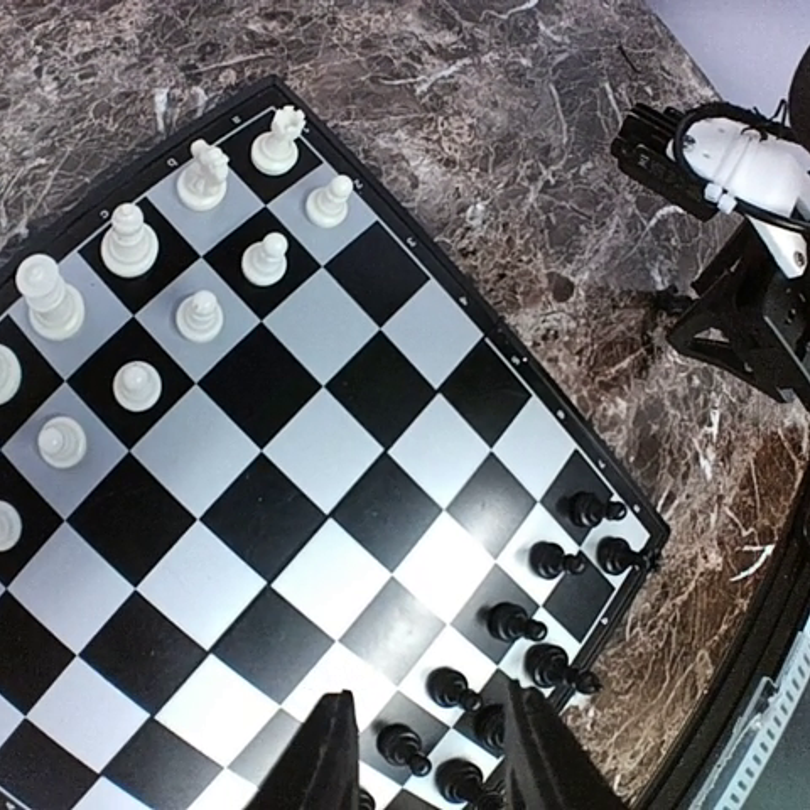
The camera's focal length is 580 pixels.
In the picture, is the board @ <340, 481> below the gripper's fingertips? No.
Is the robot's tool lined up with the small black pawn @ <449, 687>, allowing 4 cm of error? no
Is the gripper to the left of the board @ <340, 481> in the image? no
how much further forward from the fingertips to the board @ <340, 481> About 11.0 cm, forward only.
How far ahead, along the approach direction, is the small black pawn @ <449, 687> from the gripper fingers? 7.9 cm or so.
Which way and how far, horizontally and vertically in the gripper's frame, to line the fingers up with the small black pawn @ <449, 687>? Move the gripper 0.9 cm right and 9.2 cm down.
